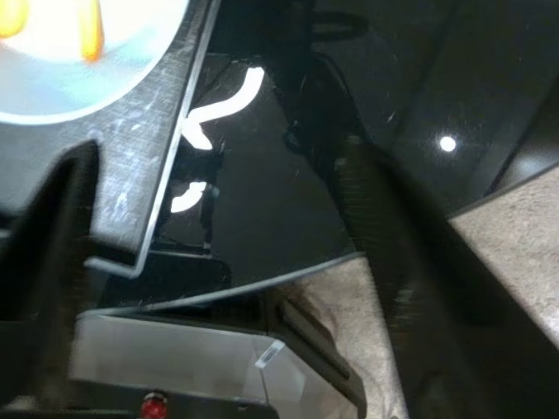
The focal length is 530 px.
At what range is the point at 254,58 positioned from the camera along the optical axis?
0.228m

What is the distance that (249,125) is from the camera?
24.1cm

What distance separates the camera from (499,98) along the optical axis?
0.802ft

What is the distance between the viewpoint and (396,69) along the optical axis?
0.235 meters

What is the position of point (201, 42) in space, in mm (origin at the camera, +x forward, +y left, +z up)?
(210, 31, 67)

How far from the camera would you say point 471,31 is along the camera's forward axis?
0.757 feet

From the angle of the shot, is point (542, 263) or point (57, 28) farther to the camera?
point (542, 263)

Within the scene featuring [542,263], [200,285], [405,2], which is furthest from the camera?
[542,263]

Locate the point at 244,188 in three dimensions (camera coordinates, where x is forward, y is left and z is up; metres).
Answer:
(0.254, 0.017, 0.010)

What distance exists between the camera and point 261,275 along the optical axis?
0.905 ft

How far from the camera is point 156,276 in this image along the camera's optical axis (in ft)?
0.894

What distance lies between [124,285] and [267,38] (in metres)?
0.144

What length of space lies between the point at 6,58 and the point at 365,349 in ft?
2.614

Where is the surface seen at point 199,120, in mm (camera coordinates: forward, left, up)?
(237, 37, 40)

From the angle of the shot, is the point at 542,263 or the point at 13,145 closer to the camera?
the point at 13,145

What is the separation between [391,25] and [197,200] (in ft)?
0.376

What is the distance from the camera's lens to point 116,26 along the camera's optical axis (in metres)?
0.193

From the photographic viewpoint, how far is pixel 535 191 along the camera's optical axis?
780 millimetres

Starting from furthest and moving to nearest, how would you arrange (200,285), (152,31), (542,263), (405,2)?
(542,263) > (200,285) > (405,2) > (152,31)

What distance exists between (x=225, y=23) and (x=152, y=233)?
0.335 feet

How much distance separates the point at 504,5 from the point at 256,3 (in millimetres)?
98

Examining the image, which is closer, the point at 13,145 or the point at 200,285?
the point at 13,145

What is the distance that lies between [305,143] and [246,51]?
0.162ft
